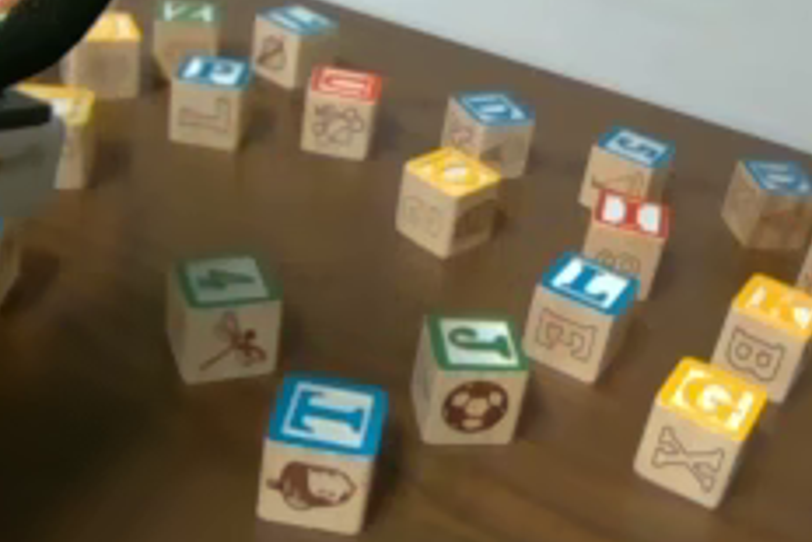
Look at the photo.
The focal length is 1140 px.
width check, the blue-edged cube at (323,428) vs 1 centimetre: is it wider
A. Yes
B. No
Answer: A
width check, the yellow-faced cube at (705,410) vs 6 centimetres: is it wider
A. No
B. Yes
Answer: A
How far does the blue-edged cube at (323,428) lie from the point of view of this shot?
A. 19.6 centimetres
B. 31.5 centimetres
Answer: B
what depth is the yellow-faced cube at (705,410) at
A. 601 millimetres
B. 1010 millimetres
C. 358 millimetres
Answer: C
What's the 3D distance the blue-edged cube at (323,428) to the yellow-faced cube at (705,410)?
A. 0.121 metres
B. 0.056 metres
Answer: A
